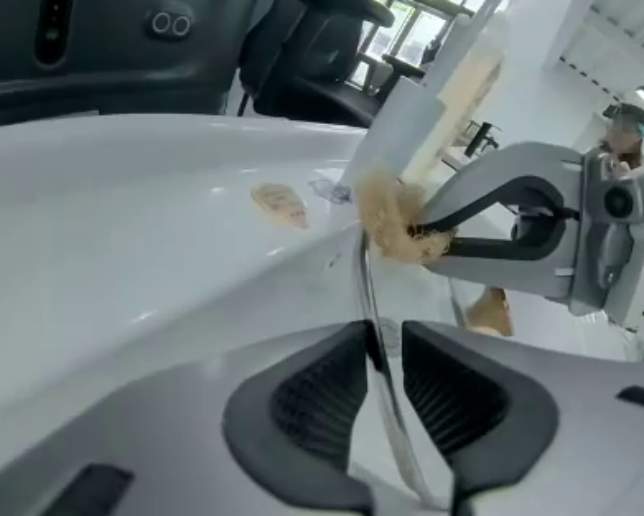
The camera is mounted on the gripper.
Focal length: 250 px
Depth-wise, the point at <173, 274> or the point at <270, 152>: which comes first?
point at <173, 274>
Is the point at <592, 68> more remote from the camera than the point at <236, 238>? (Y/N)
Y.
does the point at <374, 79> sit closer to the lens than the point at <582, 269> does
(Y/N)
N.
